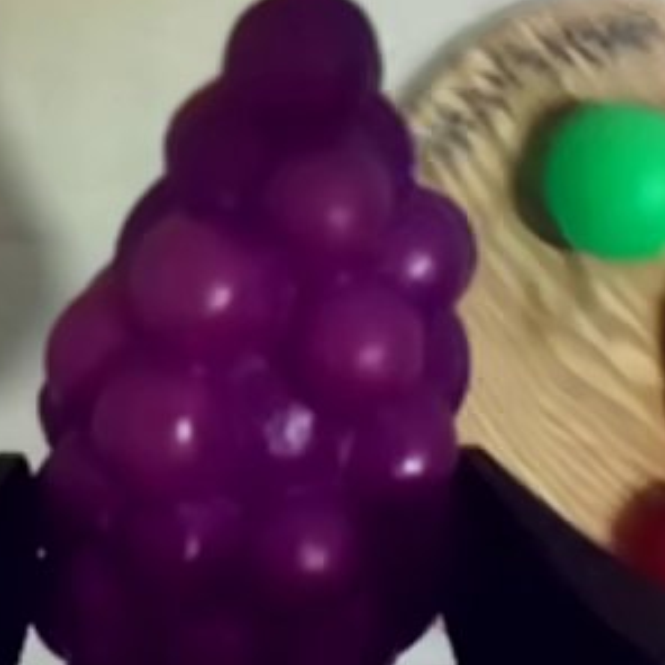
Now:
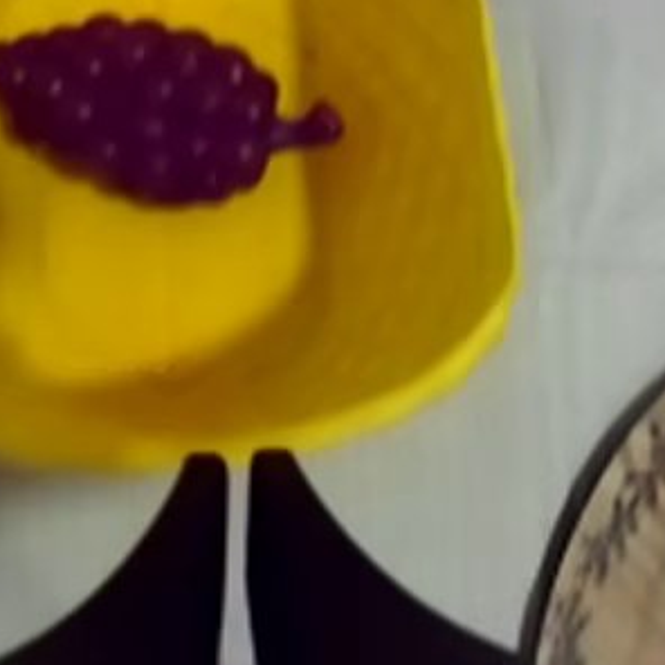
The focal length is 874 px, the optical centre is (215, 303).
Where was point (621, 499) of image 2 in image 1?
[452, 110]
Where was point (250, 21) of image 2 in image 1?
out of view
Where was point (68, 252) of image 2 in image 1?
out of view
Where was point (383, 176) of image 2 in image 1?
out of view
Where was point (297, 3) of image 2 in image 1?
out of view
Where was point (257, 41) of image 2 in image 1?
out of view
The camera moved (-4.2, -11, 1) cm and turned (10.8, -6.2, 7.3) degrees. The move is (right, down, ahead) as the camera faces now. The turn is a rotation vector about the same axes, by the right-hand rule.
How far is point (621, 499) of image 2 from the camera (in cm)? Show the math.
In image 1: (452, 110)
Lens distortion: too large to triangulate
Depth ≈ 32.8 cm
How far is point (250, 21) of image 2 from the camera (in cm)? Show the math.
In image 1: out of view, so can't triangulate
Depth ≈ 35.2 cm
